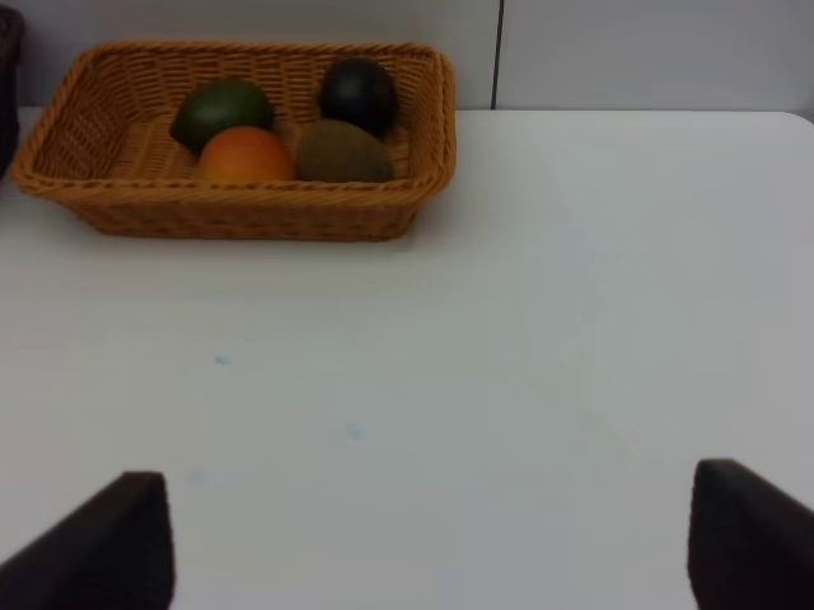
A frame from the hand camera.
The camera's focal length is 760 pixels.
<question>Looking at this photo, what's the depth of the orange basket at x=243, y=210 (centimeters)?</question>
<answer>46.5 cm</answer>
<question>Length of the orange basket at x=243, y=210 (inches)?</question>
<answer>10.5 in</answer>
